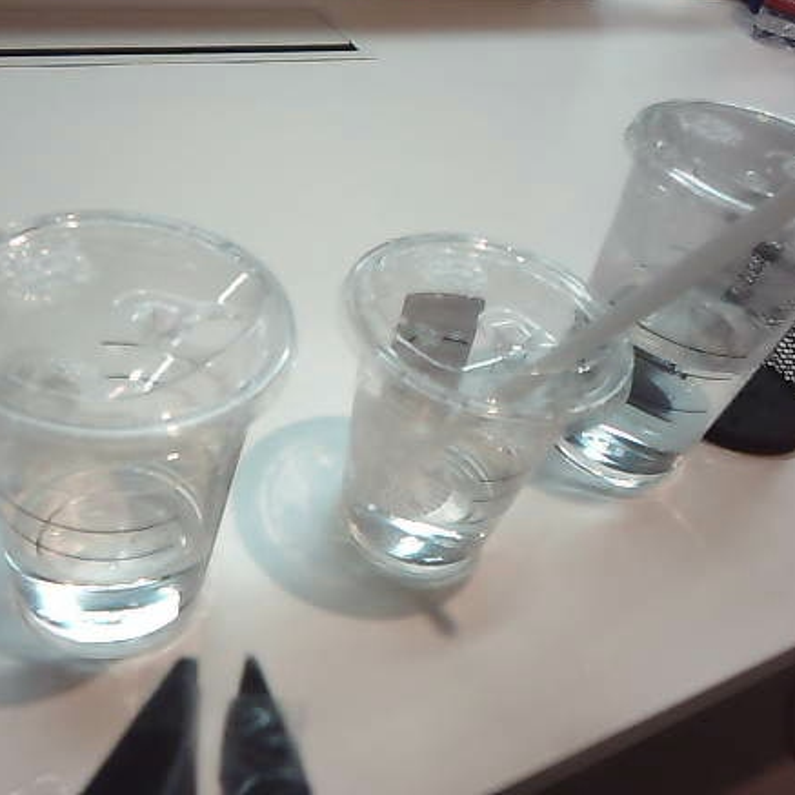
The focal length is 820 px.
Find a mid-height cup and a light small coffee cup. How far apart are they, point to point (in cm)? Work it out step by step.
Mid-height cup: at (106, 422), depth ≈ 19.2 cm
Light small coffee cup: at (475, 402), depth ≈ 23.8 cm
Offset in the image plane ≈ 9.6 cm
Depth offset = 23.8 − 19.2 = 4.6 cm
Distance = √(offset in the image plane² + depth offset²) = √(9.6² + 4.6²) = 10.6 cm
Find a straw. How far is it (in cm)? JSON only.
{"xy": [694, 270], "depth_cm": 22.3}
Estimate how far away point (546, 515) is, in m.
0.35
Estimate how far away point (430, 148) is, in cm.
60.3
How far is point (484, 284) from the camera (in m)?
0.28
